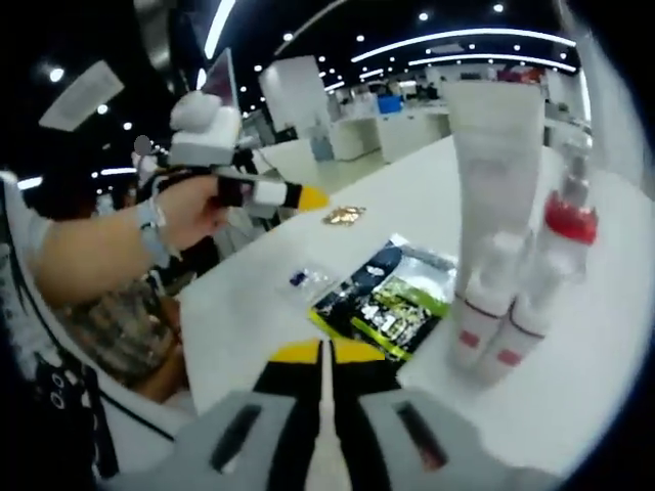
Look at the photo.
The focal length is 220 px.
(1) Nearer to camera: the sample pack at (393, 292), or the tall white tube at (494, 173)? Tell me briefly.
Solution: The tall white tube is closer to the camera.
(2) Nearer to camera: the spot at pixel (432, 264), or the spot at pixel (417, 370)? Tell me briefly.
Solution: The spot at pixel (417, 370) is closer to the camera.
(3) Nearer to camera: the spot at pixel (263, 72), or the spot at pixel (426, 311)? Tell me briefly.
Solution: The spot at pixel (426, 311) is closer to the camera.
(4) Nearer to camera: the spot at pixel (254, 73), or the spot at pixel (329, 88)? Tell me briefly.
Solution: The spot at pixel (254, 73) is closer to the camera.
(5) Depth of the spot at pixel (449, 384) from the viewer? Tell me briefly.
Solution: That's 0.121 meters.
